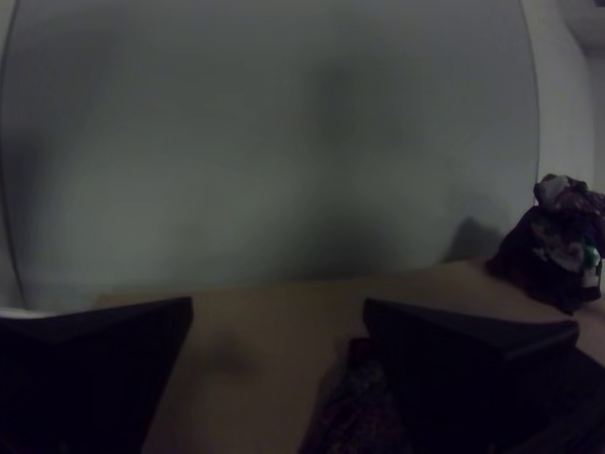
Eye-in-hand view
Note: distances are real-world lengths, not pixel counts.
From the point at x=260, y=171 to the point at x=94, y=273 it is 48.3 cm.
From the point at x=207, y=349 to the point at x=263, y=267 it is 32.5 cm.
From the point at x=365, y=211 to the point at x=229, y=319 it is 42.9 cm.
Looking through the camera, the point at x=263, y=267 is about 68.3 cm away.
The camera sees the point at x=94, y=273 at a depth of 57.7 cm.
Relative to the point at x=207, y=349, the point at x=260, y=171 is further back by 25.0 cm.
